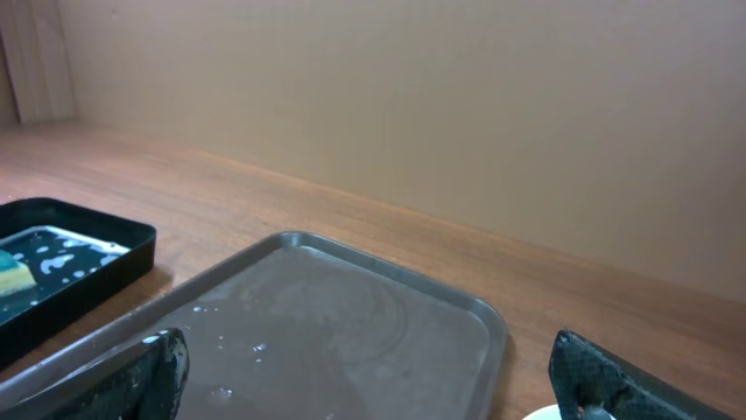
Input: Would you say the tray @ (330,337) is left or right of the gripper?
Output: left
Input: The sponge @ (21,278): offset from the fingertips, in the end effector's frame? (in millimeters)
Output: left by 321, down by 130, forward by 212
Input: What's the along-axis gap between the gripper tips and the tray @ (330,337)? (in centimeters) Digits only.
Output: 19.8
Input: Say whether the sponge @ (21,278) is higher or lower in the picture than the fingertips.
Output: higher
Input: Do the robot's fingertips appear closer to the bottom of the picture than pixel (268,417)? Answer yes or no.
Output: no
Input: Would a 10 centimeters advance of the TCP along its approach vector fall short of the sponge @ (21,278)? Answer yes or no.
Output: yes
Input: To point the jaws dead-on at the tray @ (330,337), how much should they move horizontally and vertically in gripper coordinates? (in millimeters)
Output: left by 38, down by 184
